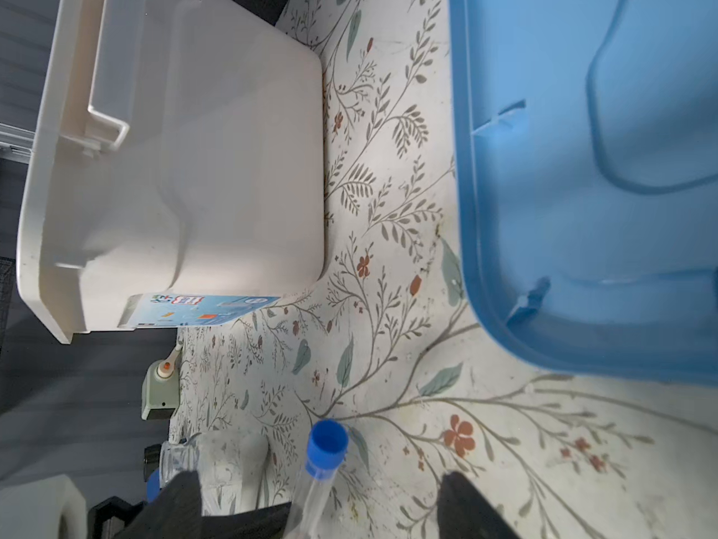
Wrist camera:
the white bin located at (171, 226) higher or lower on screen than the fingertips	higher
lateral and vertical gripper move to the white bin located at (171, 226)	0.079 metres to the left and 0.019 metres up
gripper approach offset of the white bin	0.134 metres
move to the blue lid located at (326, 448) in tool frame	0.004 metres to the right, 0.031 metres down and 0.039 metres forward
